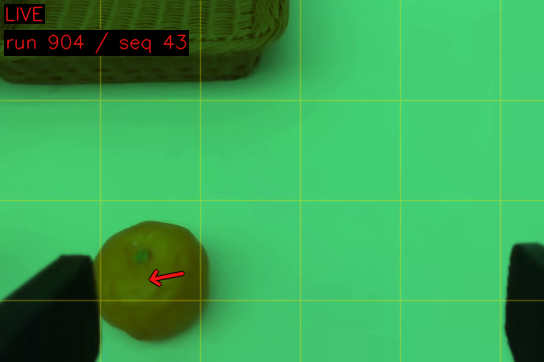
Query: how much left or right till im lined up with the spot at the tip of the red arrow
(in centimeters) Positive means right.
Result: -8
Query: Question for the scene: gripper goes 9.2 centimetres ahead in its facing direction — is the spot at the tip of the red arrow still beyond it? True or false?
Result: True.
